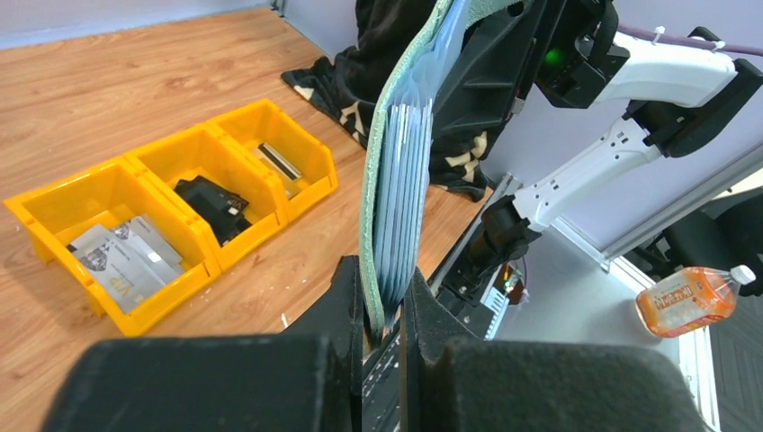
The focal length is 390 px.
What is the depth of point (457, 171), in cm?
79.3
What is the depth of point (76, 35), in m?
0.644
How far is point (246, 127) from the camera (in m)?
0.619
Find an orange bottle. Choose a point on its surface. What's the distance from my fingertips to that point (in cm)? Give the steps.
Where the fingertips would meet: at (386, 268), depth: about 14.9 cm
Orange bottle: at (690, 301), depth: about 72.0 cm
Forward = object depth - fingertip depth = 72.0 - 14.9 = 57.1 cm
Right of the fingertips: about 56.7 cm
Down from the fingertips: about 13.3 cm
Total distance = sqrt(forward^2 + right^2 + down^2) = sqrt(57.1^2 + 56.7^2 + 13.3^2) = 81.6 cm
